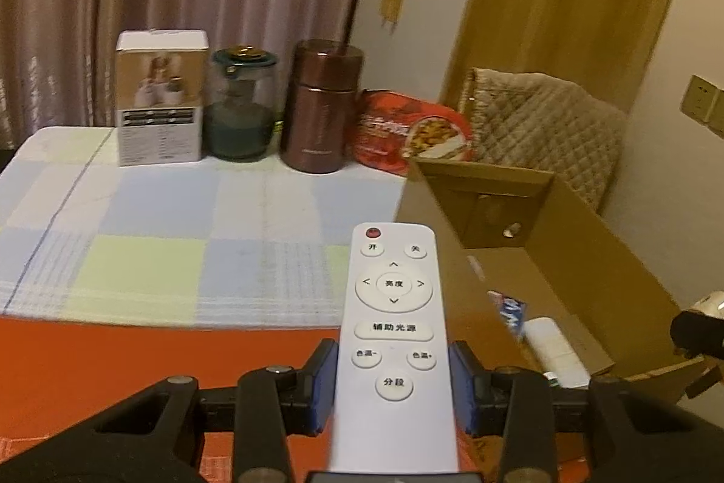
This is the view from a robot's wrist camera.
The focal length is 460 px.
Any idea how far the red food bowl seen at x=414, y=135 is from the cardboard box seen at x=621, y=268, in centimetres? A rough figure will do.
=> Between the red food bowl seen at x=414, y=135 and the cardboard box seen at x=621, y=268, the distance is 40 cm.
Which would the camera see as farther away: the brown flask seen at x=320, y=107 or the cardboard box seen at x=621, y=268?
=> Comparing how far the brown flask seen at x=320, y=107 and the cardboard box seen at x=621, y=268 are from the camera, the farther is the brown flask.
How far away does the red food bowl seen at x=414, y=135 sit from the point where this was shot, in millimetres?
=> The distance between the lens and the red food bowl seen at x=414, y=135 is 730 mm.
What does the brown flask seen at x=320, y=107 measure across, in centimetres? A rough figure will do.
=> For the brown flask seen at x=320, y=107, the width is 11 cm.
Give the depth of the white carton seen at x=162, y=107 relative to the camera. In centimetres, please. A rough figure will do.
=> From where the picture was taken, the white carton seen at x=162, y=107 is about 57 cm away.
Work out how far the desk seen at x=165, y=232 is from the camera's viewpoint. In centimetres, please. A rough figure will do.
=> Relative to the camera, the desk seen at x=165, y=232 sits at a depth of 51 cm.
